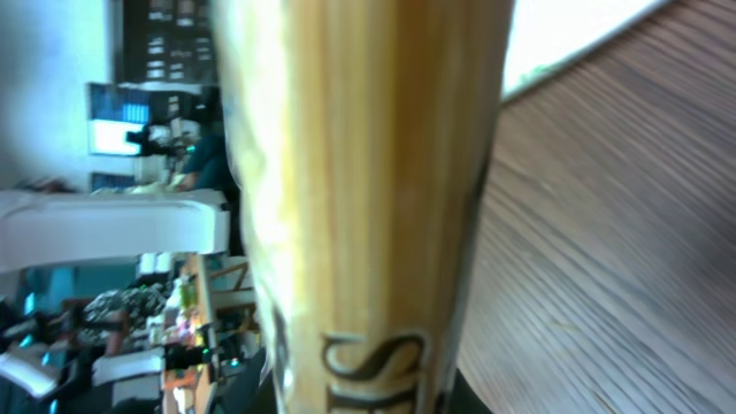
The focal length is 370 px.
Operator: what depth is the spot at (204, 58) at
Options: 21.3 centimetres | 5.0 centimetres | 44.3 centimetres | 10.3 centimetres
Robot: 44.3 centimetres
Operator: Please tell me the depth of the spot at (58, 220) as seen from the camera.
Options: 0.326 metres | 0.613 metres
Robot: 0.326 metres
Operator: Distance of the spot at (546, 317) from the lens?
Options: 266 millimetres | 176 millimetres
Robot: 266 millimetres
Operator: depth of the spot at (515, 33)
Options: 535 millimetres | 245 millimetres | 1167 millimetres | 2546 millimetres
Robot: 245 millimetres
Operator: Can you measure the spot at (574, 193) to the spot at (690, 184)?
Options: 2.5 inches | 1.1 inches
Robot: 2.5 inches
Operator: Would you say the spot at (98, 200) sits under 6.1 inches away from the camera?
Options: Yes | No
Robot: No
